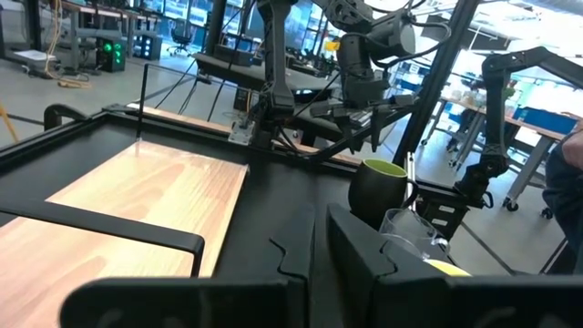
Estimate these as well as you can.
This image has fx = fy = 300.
The off-center distance of the mug @ (377, 189) from the gripper centerline is 139 mm to the right.
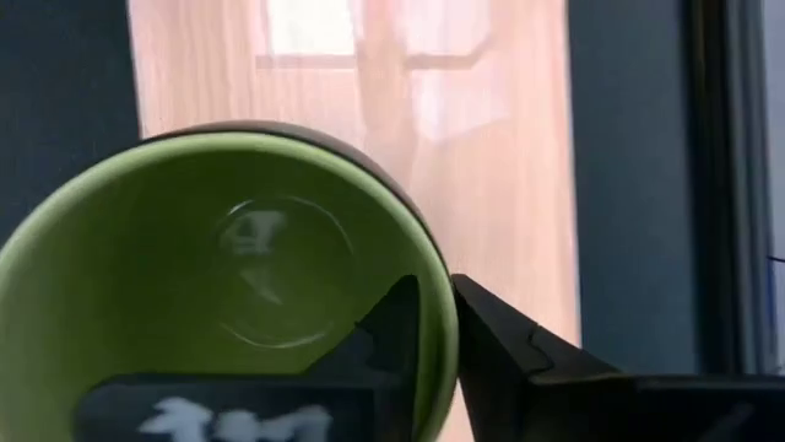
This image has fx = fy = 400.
The off-center distance of the green mug @ (205, 258) from the gripper centerline is 73 mm to the left.
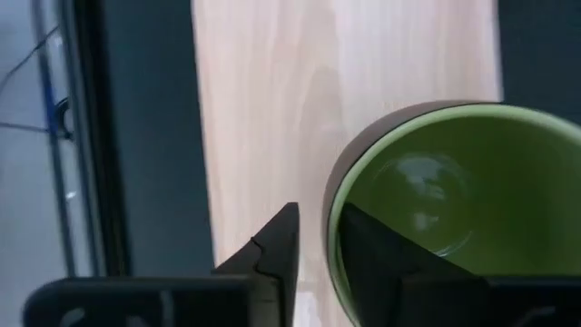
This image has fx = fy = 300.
The off-center distance of the green mug @ (458, 169) from the gripper centerline is 67 mm to the right.
